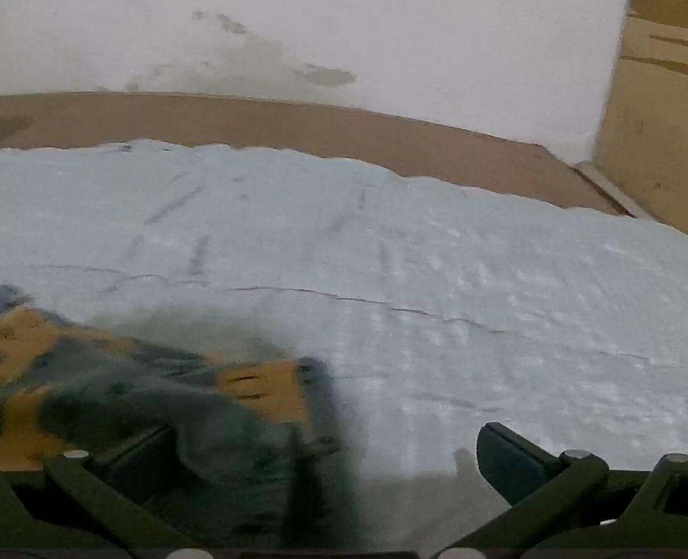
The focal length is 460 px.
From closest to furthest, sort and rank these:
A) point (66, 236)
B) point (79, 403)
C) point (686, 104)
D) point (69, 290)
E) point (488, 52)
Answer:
1. point (79, 403)
2. point (69, 290)
3. point (66, 236)
4. point (686, 104)
5. point (488, 52)

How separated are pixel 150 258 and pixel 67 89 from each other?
137.2 cm

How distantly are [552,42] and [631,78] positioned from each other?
0.797 feet

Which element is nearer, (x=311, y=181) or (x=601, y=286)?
(x=601, y=286)

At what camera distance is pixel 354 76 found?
3.982ft

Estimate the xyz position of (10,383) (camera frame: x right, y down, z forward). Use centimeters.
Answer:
(-14.3, 4.2, 15.8)

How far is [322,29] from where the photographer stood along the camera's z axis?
115.2 cm

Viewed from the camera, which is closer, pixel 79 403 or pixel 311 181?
pixel 79 403

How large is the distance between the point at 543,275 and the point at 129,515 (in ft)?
1.192

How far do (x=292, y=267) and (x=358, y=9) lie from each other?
1.086 meters

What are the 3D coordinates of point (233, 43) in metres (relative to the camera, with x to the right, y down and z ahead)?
(-0.307, -0.682, 1.185)

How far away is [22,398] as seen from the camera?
14.3cm

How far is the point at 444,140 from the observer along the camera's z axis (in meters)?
1.053

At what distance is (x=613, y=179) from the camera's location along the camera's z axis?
108.6cm

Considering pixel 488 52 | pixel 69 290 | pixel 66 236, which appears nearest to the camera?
pixel 69 290

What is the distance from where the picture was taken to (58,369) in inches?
6.66

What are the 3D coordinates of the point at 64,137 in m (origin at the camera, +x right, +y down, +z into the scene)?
(-0.554, -0.295, 0.779)

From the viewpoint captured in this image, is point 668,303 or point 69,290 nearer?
point 69,290

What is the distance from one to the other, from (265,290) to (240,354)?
0.063m

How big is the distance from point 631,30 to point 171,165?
1246 millimetres

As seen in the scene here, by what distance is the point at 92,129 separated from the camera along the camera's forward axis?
840mm

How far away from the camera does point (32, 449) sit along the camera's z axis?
13.2 centimetres

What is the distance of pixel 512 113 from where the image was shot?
1211 millimetres
